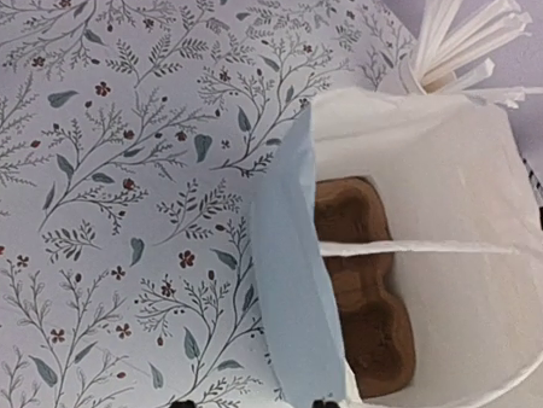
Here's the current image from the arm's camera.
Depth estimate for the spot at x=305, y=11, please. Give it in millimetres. 552 millimetres
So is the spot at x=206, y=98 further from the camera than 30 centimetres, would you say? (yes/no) Yes
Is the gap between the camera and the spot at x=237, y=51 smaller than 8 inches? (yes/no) No
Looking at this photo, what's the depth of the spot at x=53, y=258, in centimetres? 34.0 centimetres
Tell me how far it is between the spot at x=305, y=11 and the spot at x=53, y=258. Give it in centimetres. 46.6 centimetres
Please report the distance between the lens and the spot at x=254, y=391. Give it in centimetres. 38.7 centimetres
